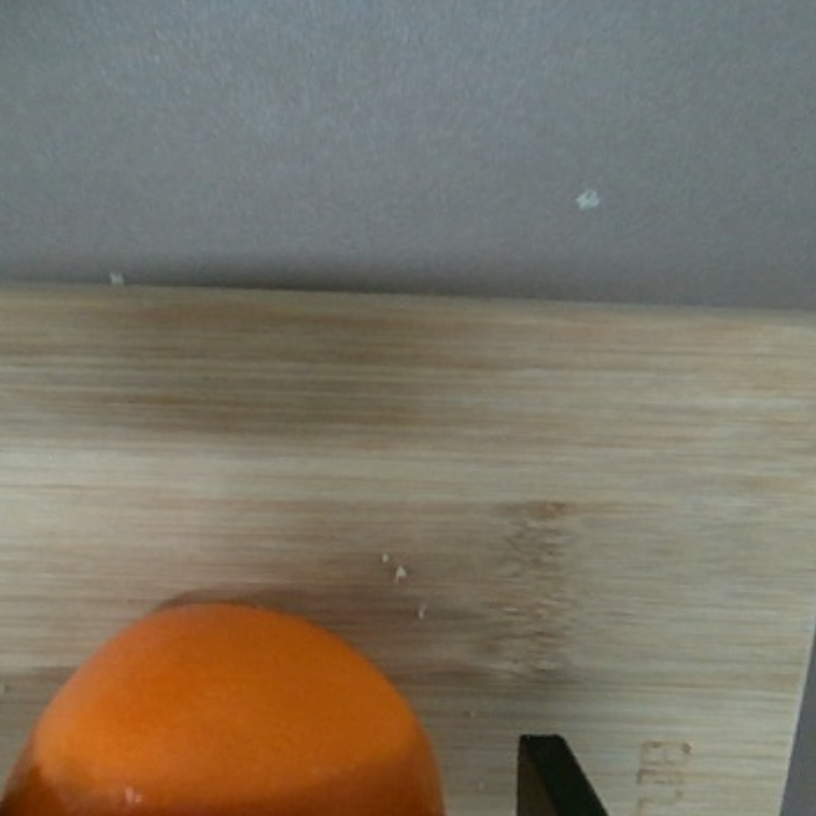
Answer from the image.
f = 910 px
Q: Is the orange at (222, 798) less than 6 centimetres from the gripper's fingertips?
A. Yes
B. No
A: A
